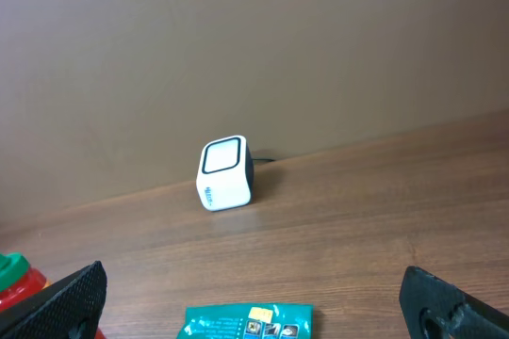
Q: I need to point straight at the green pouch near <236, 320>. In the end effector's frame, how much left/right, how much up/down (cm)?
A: left: 1.7; down: 17.7
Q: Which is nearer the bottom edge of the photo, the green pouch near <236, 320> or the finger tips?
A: the green pouch near <236, 320>
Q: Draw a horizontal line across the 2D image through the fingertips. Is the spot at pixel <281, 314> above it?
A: no
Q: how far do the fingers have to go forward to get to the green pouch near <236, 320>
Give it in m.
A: 0.129
